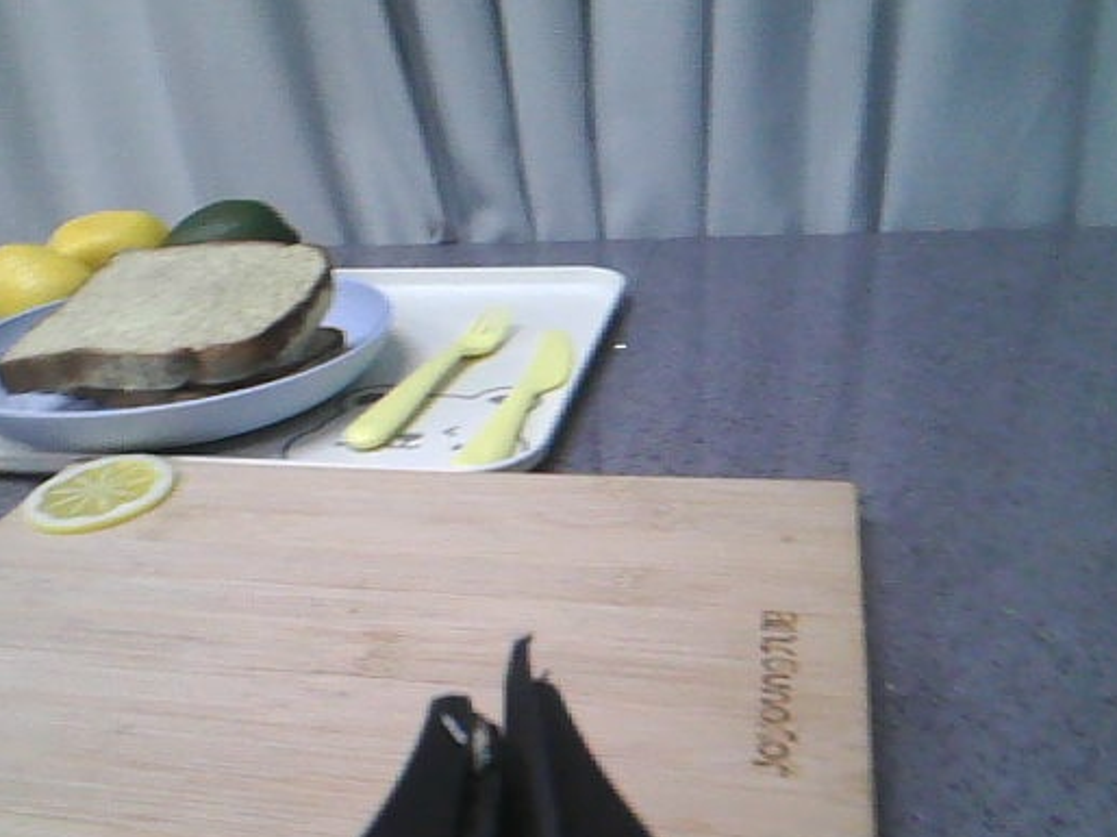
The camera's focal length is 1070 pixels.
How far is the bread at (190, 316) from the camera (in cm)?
52.2
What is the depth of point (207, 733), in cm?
30.3
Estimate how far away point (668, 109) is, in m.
0.687
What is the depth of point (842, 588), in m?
0.330
